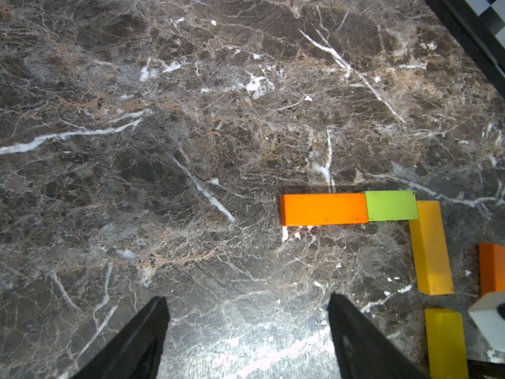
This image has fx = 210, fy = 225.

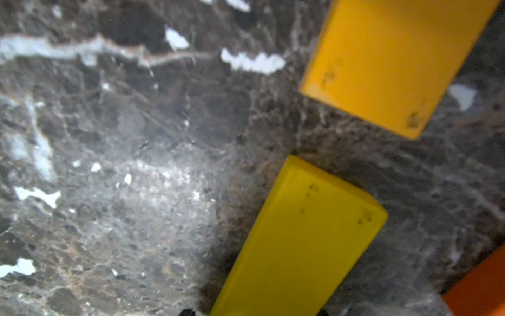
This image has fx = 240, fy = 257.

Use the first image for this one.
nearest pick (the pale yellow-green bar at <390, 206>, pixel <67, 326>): Pixel <67, 326>
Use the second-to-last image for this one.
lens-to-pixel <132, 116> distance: 20.5cm
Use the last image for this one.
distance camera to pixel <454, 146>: 7.0cm
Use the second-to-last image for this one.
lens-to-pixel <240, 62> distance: 23.7cm
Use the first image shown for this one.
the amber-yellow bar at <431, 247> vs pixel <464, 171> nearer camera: The amber-yellow bar at <431, 247>
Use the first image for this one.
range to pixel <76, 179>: 18.7cm
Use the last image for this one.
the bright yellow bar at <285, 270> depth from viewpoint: 7.0cm
